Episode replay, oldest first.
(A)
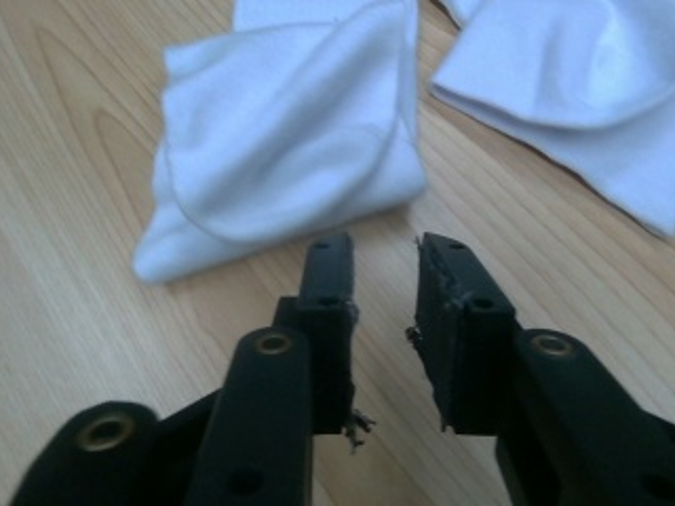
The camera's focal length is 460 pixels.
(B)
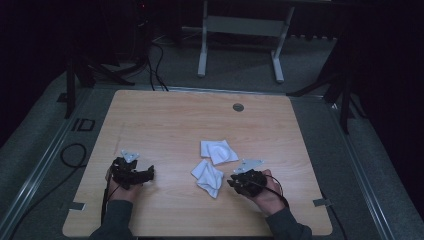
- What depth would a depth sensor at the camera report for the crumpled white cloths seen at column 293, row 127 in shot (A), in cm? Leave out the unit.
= 13.0
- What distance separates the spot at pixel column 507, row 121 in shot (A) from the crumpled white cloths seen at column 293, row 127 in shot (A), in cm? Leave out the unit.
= 7.9
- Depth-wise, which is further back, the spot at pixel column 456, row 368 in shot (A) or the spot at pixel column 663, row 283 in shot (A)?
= spot at pixel column 663, row 283 in shot (A)
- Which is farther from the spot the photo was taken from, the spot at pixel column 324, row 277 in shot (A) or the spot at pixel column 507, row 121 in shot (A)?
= spot at pixel column 507, row 121 in shot (A)
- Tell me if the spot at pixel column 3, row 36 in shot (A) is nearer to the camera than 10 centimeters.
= no
